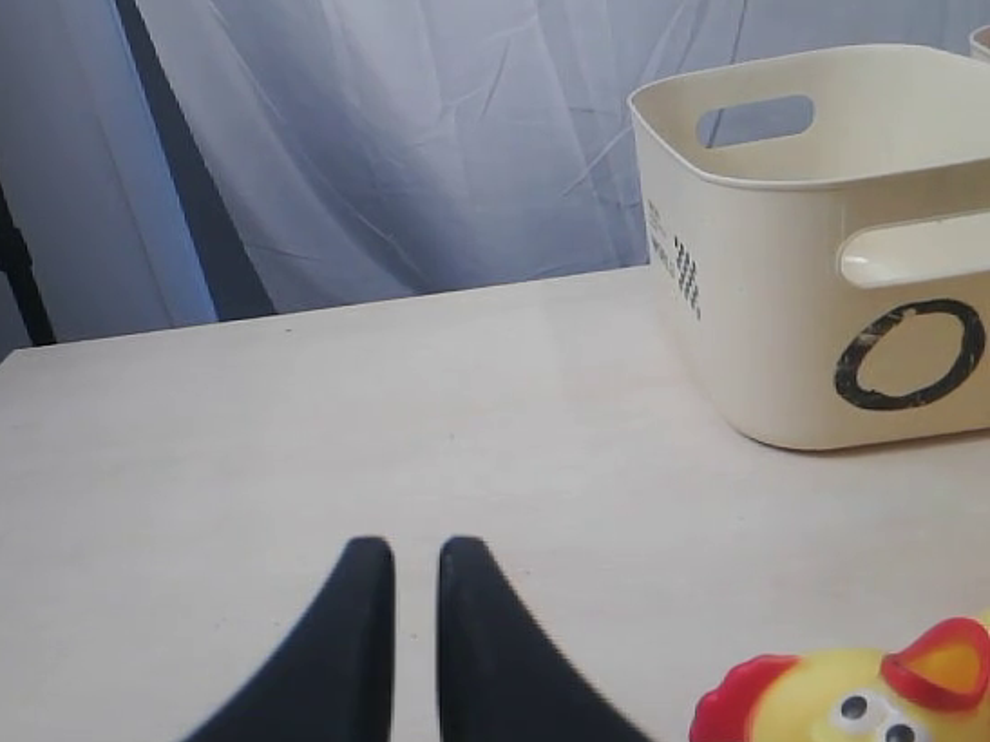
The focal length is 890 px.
What direction, left or right, puts the gripper in line with the tubed chicken?
(A) left
(B) right
(B) right
In the camera on the hand, the tubed chicken is how much up or down from the gripper center line?
(A) down 10.0 centimetres
(B) up 10.0 centimetres
(A) down 10.0 centimetres
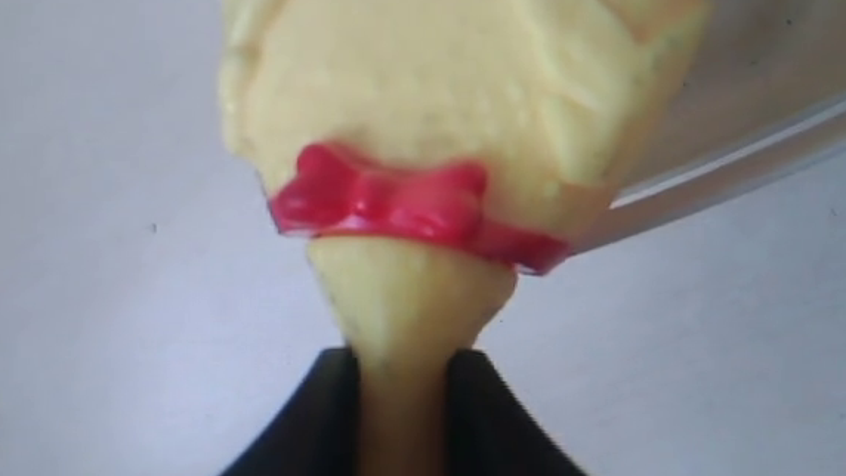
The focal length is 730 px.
In the camera on the hand, the tubed chicken is how much up or down from the gripper center line?
(A) down 5.5 centimetres
(B) up 5.5 centimetres
(B) up 5.5 centimetres
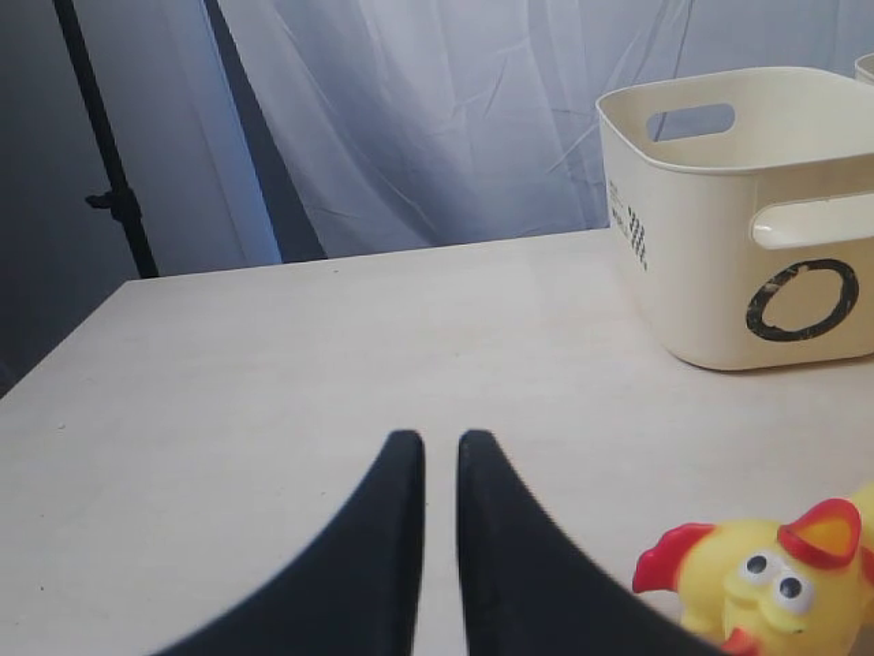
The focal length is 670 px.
In the camera on the hand, the tubed chicken is how much up or down from the gripper center line?
(A) up 10.3 centimetres
(B) down 10.3 centimetres
(B) down 10.3 centimetres
